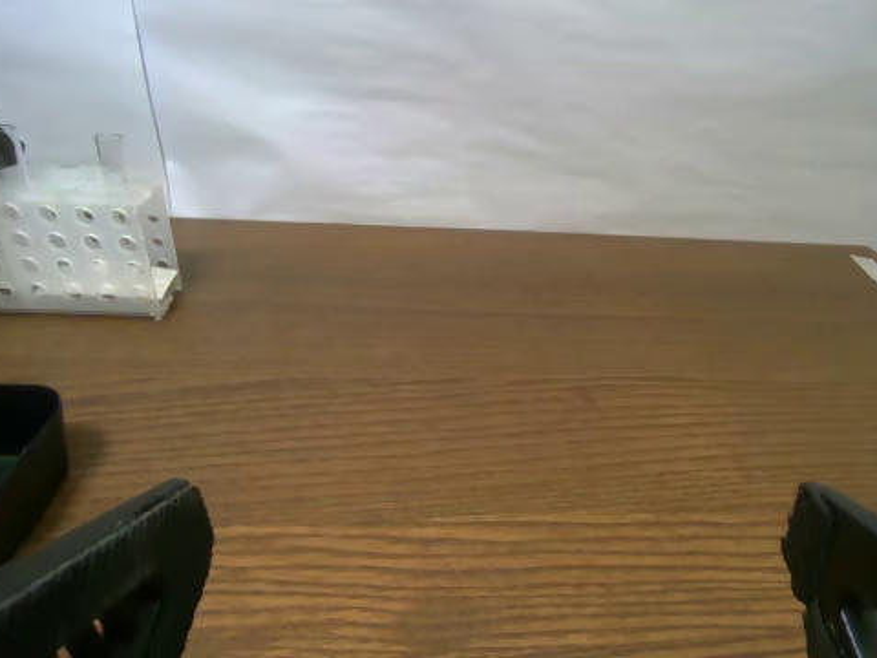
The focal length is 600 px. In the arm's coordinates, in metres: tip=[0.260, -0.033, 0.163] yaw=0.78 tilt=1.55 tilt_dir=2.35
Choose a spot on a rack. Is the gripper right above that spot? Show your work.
Rack: at (108, 154)
Going straight down, the gripper lands: below the picture
Offset right in the picture: about -0.267 m
Offset up in the picture: about 0.339 m
Picture right, in the arm's axes = (cos(yaw), sin(yaw)) = (cos(0.78), sin(0.78)) = (0.711, 0.703)
Picture up, in the arm's axes = (-sin(yaw), cos(yaw)) = (-0.703, 0.711)
Move = offset right * picture right + offset up * picture up = -0.267 * (0.711, 0.703) + 0.339 * (-0.703, 0.711) = (-0.428, 0.053) m
New position = tip + move = (0.260, -0.033) + (-0.428, 0.053) = (-0.168, 0.020) m
Length of the move = sqrt((-0.428)^2 + 0.053^2) = 0.431 m
Lined up (within 0.02 m)? 0.431 >= 0.02, so no
